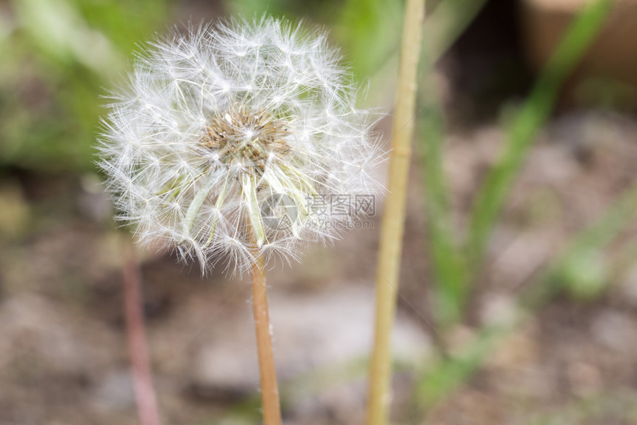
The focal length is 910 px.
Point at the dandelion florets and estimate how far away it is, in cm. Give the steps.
Location: (238, 142)
Endpoints: (100, 162), (373, 122)
Span in the image = √((373 - 100)² + (162 - 122)²) = 276 px
Actual span ≈ 4.5 cm
Depth = focal length · actual span / span in the image = 910 · 4.5 / 276 = 14.8 cm
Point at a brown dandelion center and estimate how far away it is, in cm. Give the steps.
Location: (246, 138)
Endpoints: (205, 133), (289, 145)
Span in the image = √((289 - 205)² + (145 - 133)²) = 85 px
Actual span ≈ 1.3 cm
Depth = focal length · actual span / span in the image = 910 · 1.3 / 85 = 13.9 cm
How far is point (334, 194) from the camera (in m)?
0.14
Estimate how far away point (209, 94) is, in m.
0.16
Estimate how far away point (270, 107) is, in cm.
15.0
